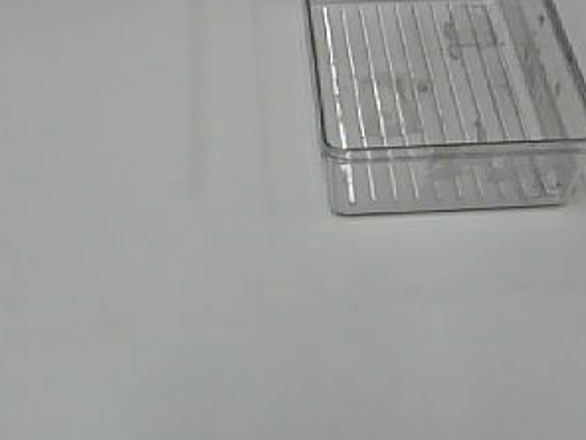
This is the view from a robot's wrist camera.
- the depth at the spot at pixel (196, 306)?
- I'd say 446 mm.
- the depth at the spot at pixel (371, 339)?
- I'd say 434 mm.
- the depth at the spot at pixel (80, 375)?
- I'd say 422 mm.
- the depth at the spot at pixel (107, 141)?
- I'd say 518 mm.
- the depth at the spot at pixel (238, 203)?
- I'd say 489 mm.
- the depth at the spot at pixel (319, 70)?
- I'd say 510 mm.
